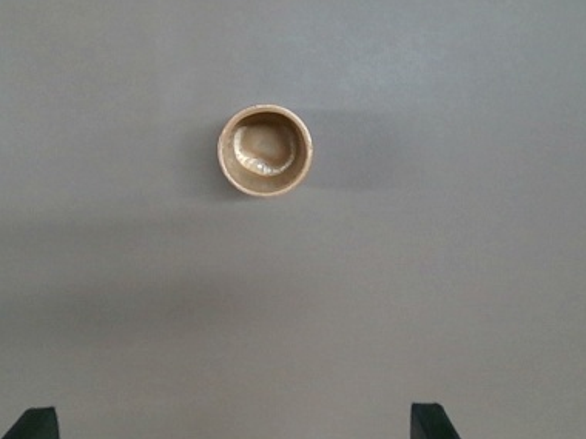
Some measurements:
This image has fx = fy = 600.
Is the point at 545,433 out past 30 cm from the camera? Yes
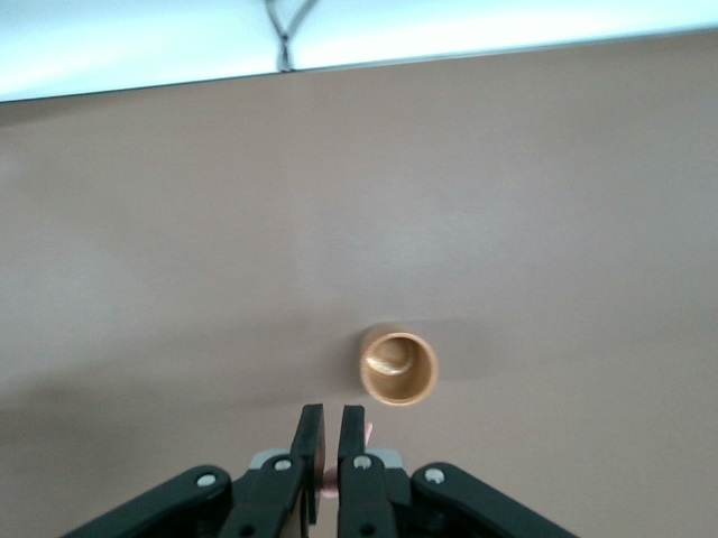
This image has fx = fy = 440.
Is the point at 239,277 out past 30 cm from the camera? Yes
